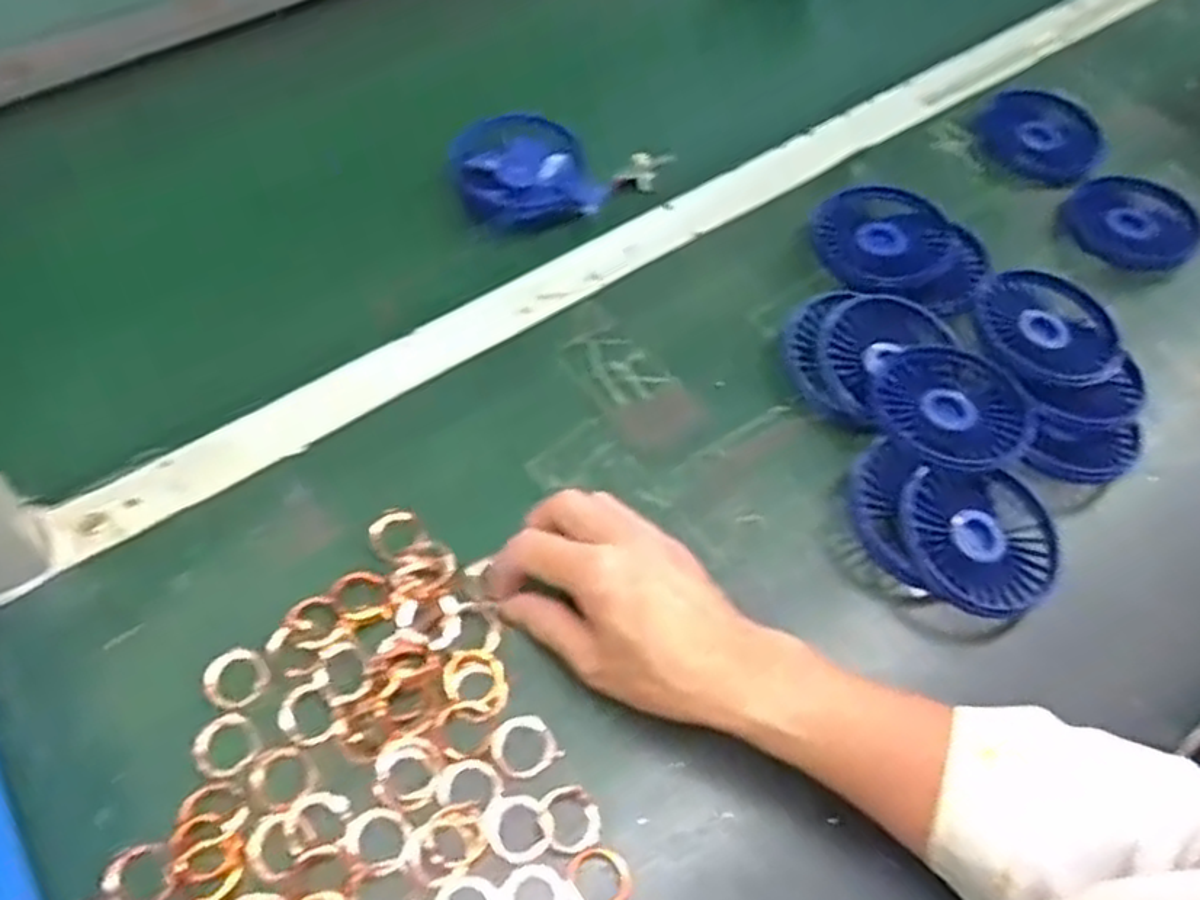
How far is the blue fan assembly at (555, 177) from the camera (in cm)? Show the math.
Opposite edges: (465, 211), (673, 155)
Real size ≈ 14.9 cm
Size in the image = √((673 - 465)² + (211 - 155)²) = 215 px
Focal length ≈ 960 px
Depth = focal length · real size / size in the image = 960 · 14.9 / 215 = 66.5 cm
